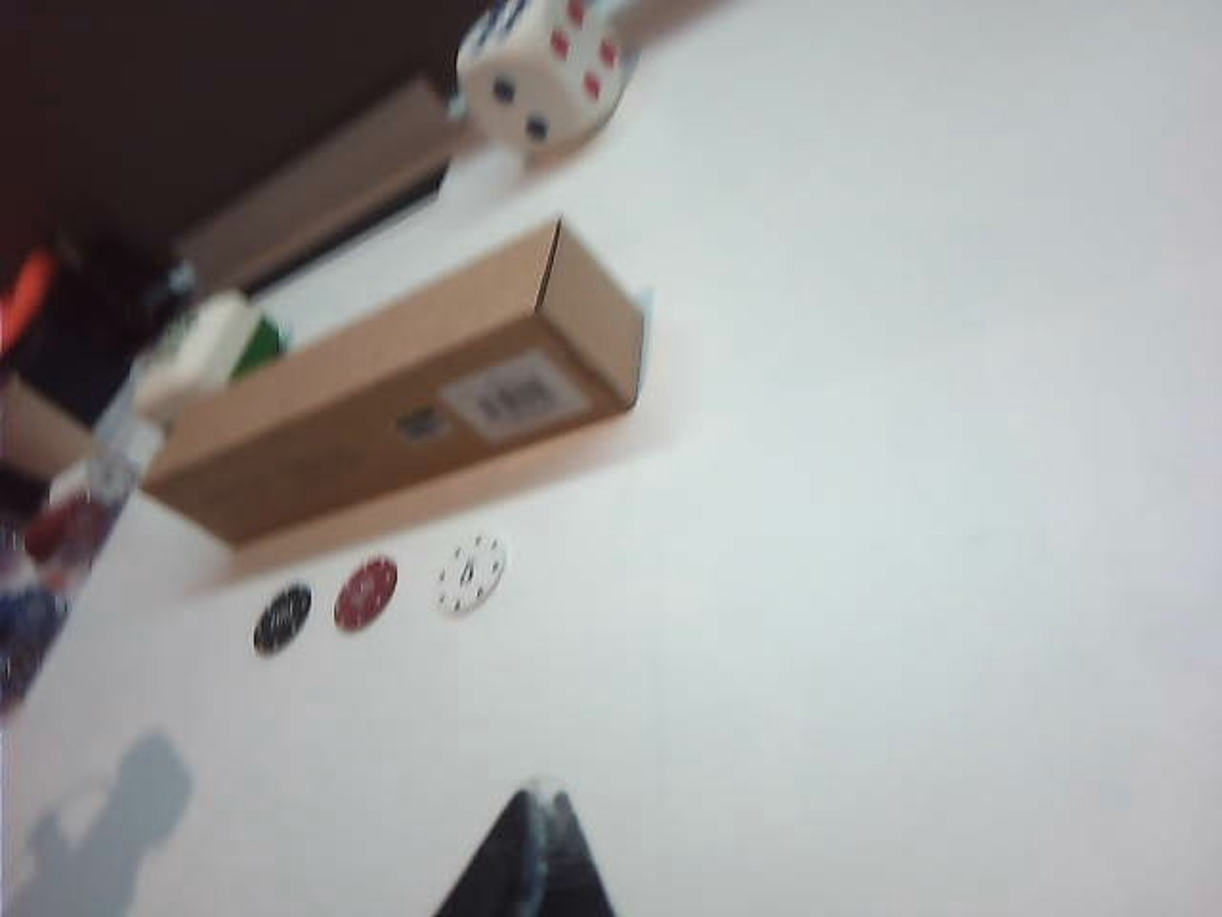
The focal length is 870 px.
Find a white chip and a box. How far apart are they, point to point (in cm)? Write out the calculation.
White chip: at (472, 575), depth ≈ 37.2 cm
Box: at (384, 409), depth ≈ 40.1 cm
Difference across the image ≈ 8.6 cm
Depth difference = 40.1 − 37.2 = 2.9 cm
Straight-line distance = √(difference across the image² + depth difference²) = √(8.6² + 2.9²) = 9.1 cm
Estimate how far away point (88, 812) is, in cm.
44.1
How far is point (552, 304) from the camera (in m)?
0.349
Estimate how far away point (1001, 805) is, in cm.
20.7
